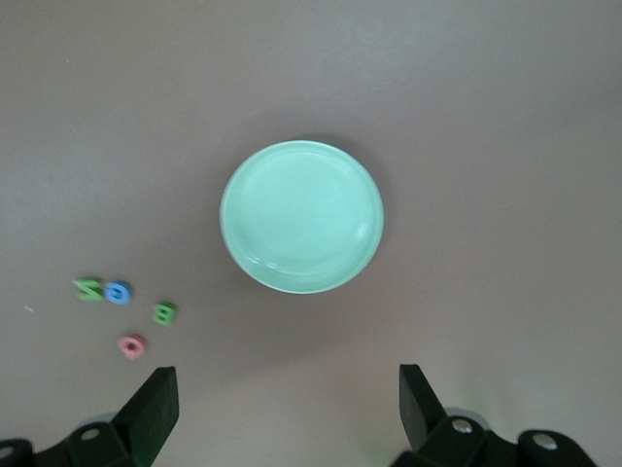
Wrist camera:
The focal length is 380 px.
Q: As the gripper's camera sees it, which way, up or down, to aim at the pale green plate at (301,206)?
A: Up
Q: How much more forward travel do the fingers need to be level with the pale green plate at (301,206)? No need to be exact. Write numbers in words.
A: Thirty-three centimetres
